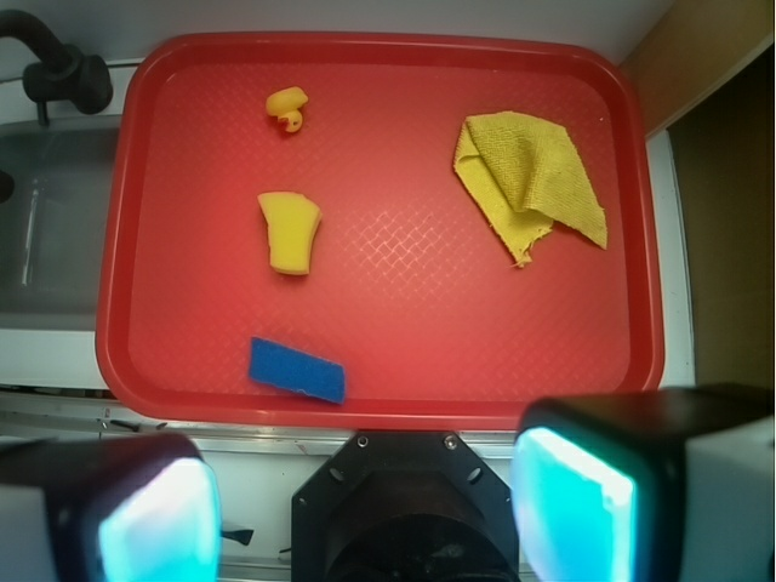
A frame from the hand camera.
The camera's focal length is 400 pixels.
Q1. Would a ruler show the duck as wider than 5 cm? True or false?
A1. False

